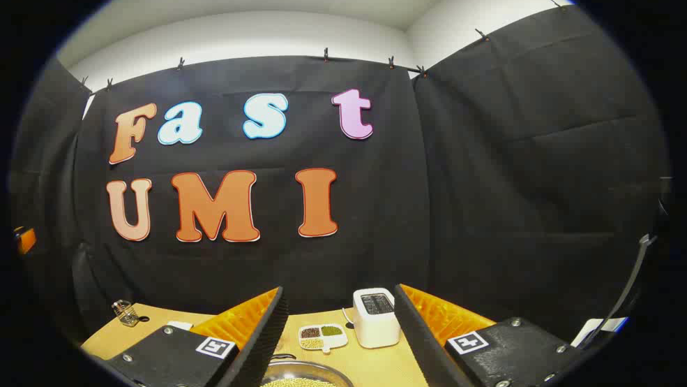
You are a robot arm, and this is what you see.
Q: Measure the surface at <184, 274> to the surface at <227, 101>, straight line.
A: 83.9 centimeters
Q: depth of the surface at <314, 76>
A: 91.7 centimeters
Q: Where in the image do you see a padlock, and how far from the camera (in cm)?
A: Not in view
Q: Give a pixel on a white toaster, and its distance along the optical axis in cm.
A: <375, 316>, 47.1 centimeters
